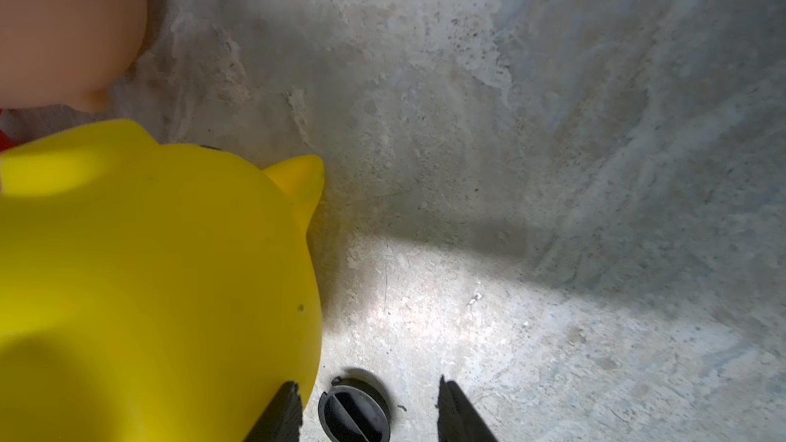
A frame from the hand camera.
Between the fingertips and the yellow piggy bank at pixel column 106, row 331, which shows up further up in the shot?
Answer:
In the shot, the yellow piggy bank at pixel column 106, row 331 appears further up.
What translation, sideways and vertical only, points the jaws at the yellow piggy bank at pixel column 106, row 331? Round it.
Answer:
Move 6 centimetres to the left and 3 centimetres up to align with the yellow piggy bank at pixel column 106, row 331.
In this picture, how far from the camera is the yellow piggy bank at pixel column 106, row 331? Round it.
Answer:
I'd say 7 centimetres.
